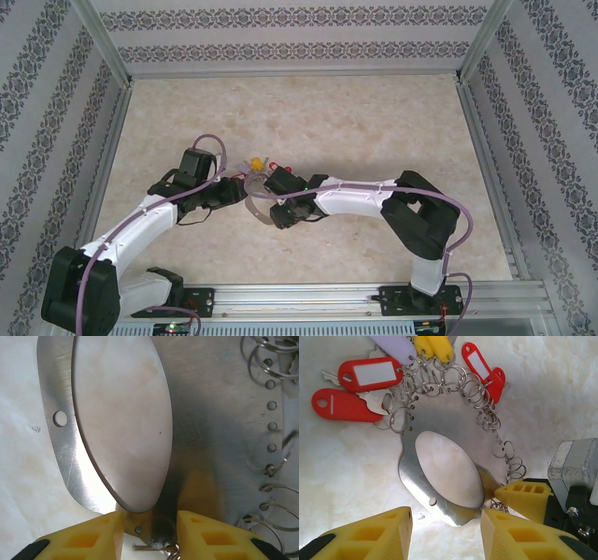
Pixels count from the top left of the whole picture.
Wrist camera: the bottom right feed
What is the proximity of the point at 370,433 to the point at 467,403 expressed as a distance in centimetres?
10.6

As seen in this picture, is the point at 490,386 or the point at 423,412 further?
the point at 490,386

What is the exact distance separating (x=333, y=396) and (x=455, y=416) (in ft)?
0.362

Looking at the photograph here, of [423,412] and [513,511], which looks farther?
[513,511]

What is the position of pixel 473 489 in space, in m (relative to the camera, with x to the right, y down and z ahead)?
(0.032, 0.046, 0.212)

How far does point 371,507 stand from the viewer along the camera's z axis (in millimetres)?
152

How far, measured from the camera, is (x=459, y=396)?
0.193 metres

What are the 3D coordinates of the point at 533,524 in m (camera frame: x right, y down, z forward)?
(0.035, 0.030, 0.072)

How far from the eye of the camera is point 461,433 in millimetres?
198

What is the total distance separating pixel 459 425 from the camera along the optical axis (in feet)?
0.641

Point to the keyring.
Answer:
[434, 415]

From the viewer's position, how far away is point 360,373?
13.6cm

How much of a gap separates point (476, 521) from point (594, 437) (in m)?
0.349

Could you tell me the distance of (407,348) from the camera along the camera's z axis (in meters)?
0.156

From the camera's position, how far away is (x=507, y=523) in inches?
2.89

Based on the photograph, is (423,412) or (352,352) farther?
(423,412)

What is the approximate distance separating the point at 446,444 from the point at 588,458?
0.116 m

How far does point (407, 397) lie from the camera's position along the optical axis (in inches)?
6.42
